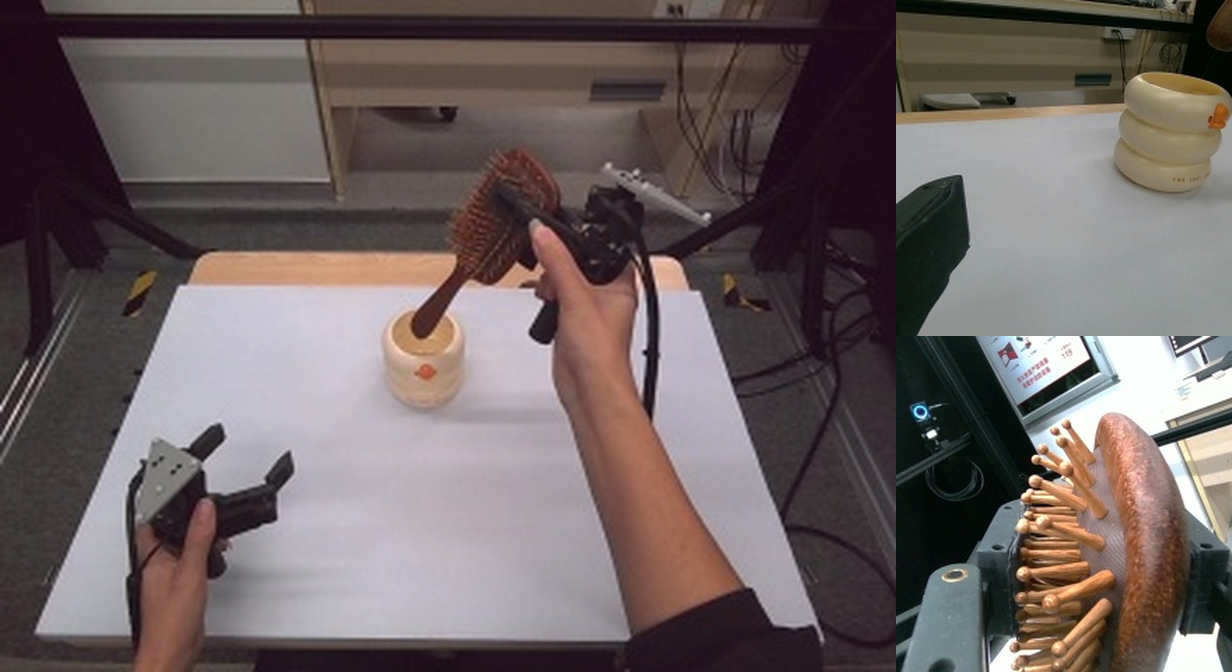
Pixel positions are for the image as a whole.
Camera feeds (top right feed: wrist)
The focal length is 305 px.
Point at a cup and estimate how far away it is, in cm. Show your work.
Pixel: (1173, 131)
Edges: (1119, 123), (1219, 141)
Span in the image = √((1219 − 1119)² + (141 − 123)²) = 102 px
True span ≈ 9.6 cm
Distance from the camera = focal length × true span ÷ span in the image = 305 × 9.6 ÷ 102 = 28.7 cm
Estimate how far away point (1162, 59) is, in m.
1.70
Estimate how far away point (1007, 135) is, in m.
0.38
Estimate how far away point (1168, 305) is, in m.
0.19
